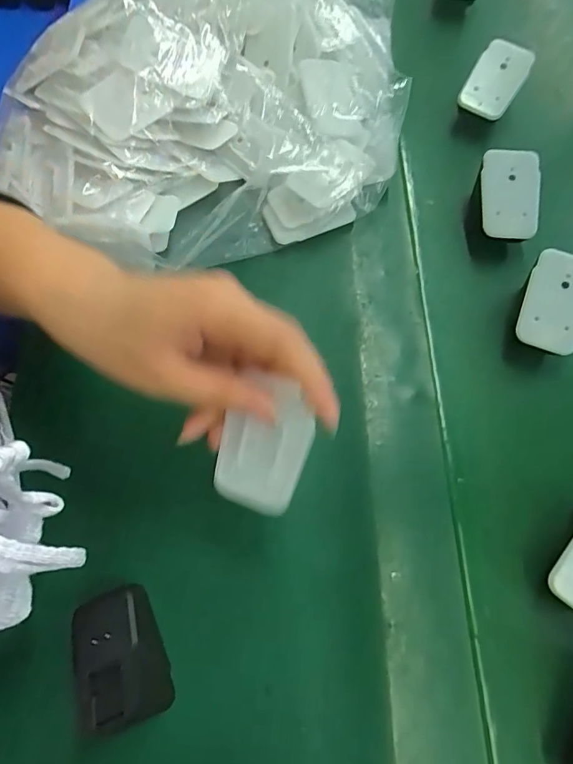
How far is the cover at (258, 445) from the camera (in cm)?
22.5
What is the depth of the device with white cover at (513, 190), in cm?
33.1
